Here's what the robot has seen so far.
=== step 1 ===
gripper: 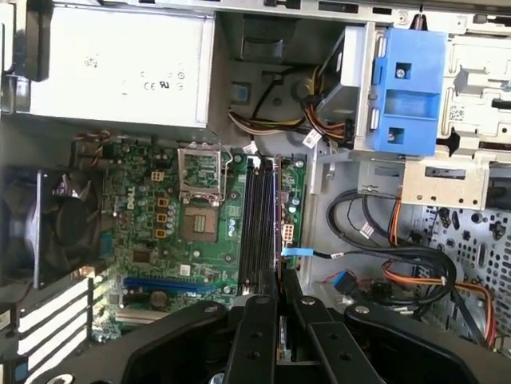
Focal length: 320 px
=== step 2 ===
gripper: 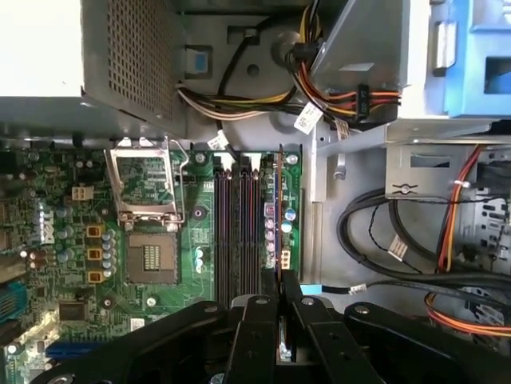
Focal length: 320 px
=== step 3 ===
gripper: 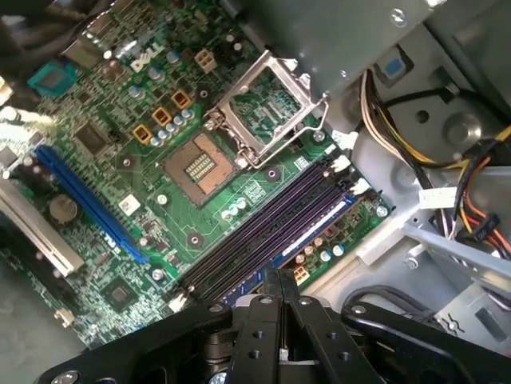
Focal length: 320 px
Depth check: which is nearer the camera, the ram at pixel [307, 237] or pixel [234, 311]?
When the ram at pixel [307, 237] and pixel [234, 311] are compared by distance to the camera, the closer is pixel [234, 311].
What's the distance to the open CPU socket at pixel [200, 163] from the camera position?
The camera sees the open CPU socket at pixel [200, 163] at a depth of 0.227 m.
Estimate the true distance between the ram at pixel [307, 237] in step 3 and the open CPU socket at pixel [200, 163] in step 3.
distance from the ram at pixel [307, 237] in step 3 to the open CPU socket at pixel [200, 163] in step 3 is roughly 0.092 m
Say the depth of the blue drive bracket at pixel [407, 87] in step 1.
In camera coordinates, the blue drive bracket at pixel [407, 87] in step 1 has a depth of 0.210 m.
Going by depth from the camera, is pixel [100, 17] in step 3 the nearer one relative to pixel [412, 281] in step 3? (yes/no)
Yes
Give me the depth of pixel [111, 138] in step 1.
Pixel [111, 138] in step 1 appears at a camera distance of 0.363 m.
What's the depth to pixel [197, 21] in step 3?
The z-distance from the camera to pixel [197, 21] in step 3 is 0.219 m.
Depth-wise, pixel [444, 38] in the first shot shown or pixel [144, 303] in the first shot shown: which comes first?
Out of pixel [444, 38] in the first shot shown and pixel [144, 303] in the first shot shown, closest to the camera is pixel [444, 38] in the first shot shown.
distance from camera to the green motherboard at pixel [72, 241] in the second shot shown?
The depth of the green motherboard at pixel [72, 241] in the second shot shown is 0.251 m.
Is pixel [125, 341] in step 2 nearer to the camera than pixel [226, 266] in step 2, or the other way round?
From the camera's viewpoint, the closer of pixel [226, 266] in step 2 and pixel [125, 341] in step 2 is pixel [125, 341] in step 2.
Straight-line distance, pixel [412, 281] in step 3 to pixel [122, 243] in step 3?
Taking depth into account, pixel [412, 281] in step 3 and pixel [122, 243] in step 3 are 0.223 m apart.
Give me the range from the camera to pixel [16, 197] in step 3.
The camera's distance to pixel [16, 197] in step 3 comes out to 0.221 m.
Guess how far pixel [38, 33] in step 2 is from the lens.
Along the camera's viewing axis, pixel [38, 33] in step 2 is 0.103 m out.
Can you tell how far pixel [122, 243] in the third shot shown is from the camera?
Pixel [122, 243] in the third shot shown lies at roughly 0.221 m from the camera.
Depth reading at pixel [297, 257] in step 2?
Pixel [297, 257] in step 2 lies at roughly 0.252 m from the camera.
